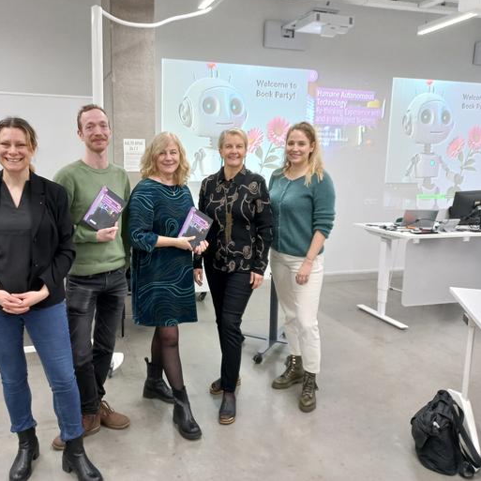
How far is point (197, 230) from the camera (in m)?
2.529
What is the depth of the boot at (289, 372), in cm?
329.1
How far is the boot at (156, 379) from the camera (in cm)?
304.2
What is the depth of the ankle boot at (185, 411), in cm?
269.1
